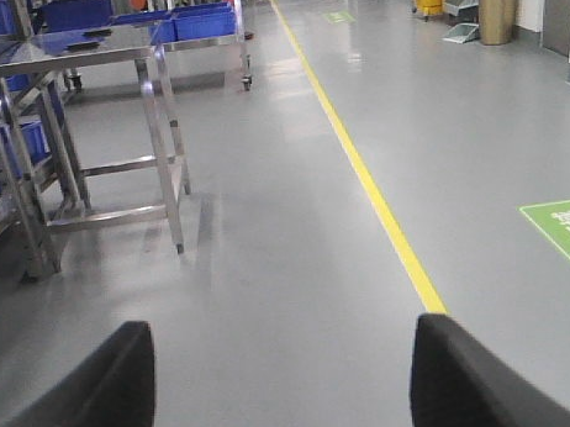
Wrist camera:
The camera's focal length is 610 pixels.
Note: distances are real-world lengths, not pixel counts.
From pixel (541,8) to pixel (348,267) it is 3.28m.
Depth-wise, pixel (541,8) exceeds pixel (432,214) by 2.05m.
Seen from the camera, pixel (297,367) lies at a depth of 1.66m.
As far as I can tell, pixel (165,312) is 1.96m from the camera.
When pixel (183,193) and pixel (348,267) are compared by camera distance, the farther is pixel (183,193).
Looking through the camera, pixel (148,193) is about 2.86m away.
Pixel (183,193) lies at a distance from pixel (148,193) of about 0.17m.
